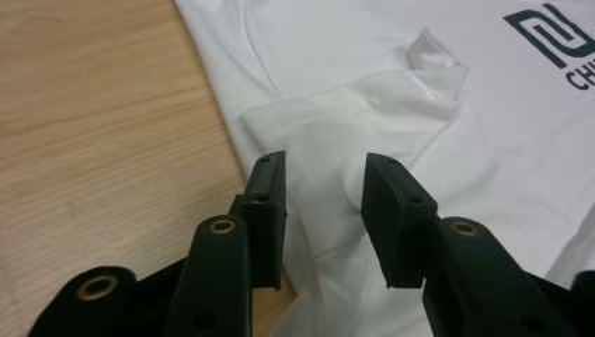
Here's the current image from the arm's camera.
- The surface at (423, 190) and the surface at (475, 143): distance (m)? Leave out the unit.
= 0.109
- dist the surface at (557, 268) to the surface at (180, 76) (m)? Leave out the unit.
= 0.200
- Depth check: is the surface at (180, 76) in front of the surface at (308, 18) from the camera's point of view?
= yep
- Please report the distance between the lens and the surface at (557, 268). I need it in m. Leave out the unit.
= 0.138
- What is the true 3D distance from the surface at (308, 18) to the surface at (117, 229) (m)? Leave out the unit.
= 0.153
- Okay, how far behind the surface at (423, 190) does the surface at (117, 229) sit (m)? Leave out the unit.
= 0.034
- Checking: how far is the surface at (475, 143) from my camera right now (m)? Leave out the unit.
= 0.165
